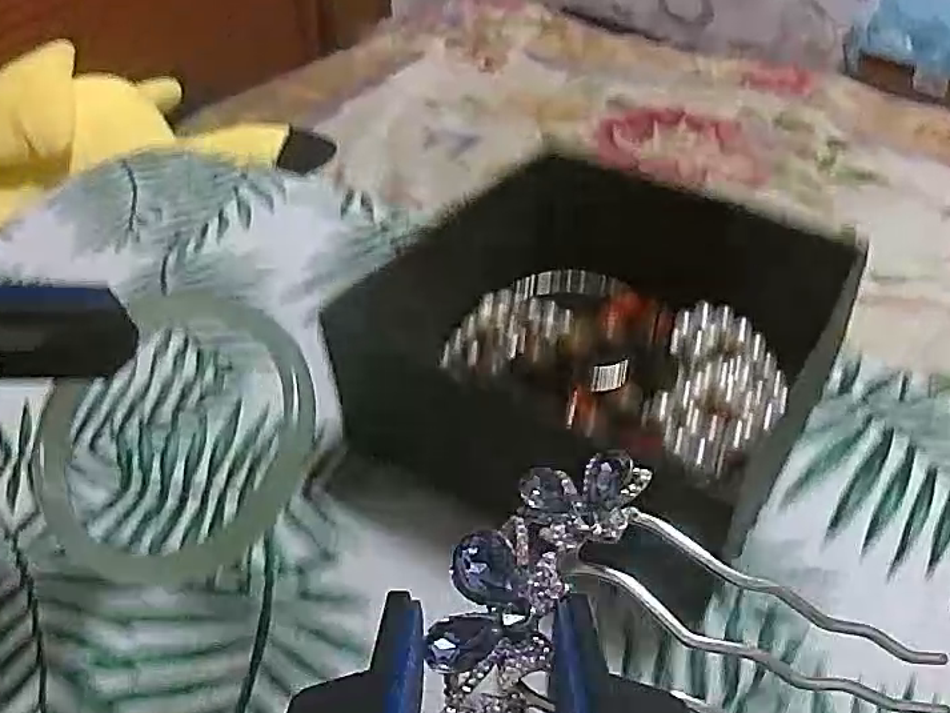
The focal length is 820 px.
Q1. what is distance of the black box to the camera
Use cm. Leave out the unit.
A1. 21.9

